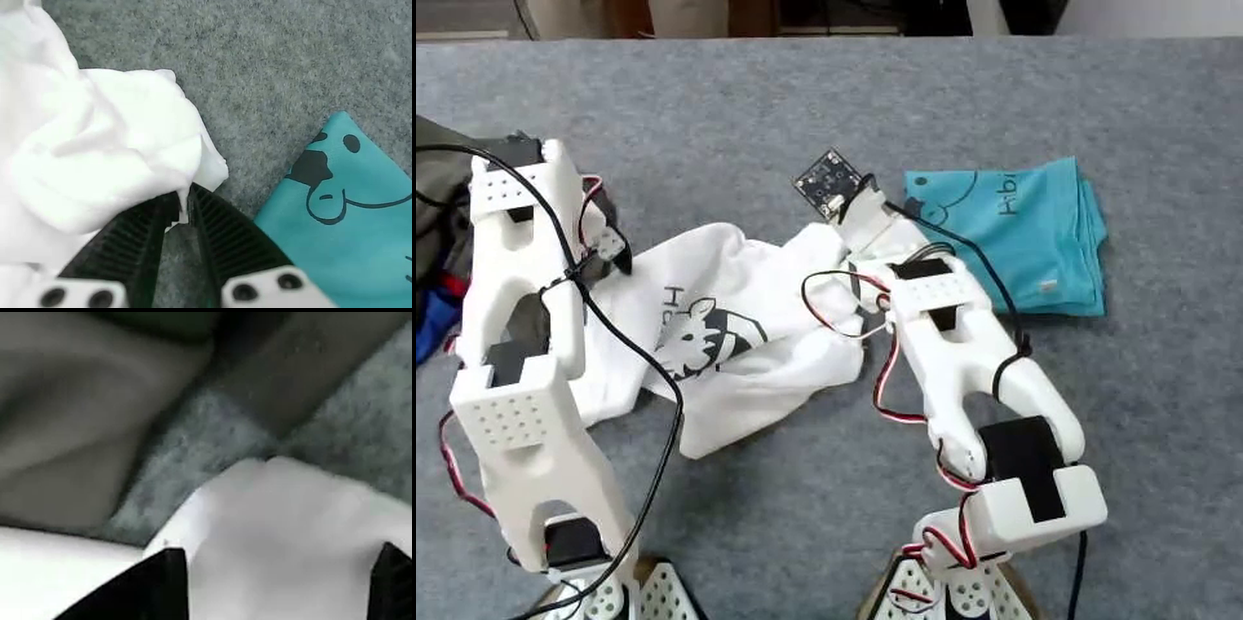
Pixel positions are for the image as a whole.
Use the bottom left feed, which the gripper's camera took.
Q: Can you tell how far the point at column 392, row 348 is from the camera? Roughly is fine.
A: 13 cm.
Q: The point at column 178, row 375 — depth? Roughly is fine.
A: 13 cm.
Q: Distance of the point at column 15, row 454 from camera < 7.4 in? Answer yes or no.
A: Yes.
